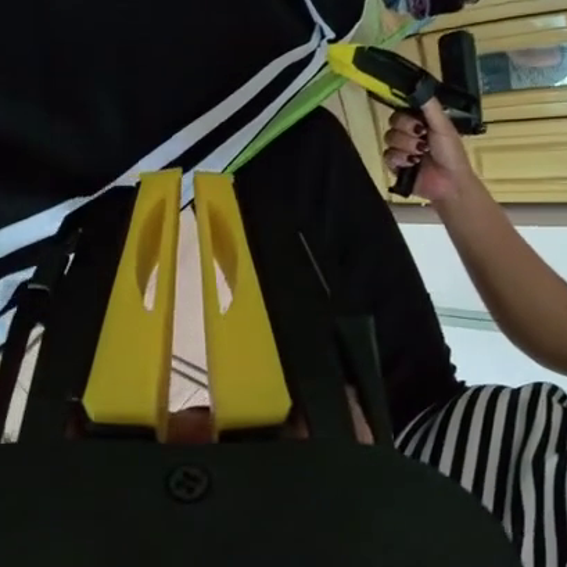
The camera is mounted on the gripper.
Prompt: What distance separates the point at (440, 142) from the camera?
Response: 38.6 centimeters

Prompt: What distance separates the point at (387, 255) from the camera?
Response: 47.3 centimeters

Prompt: What distance separates the point at (372, 480) from the camera?
Response: 5.9 centimeters

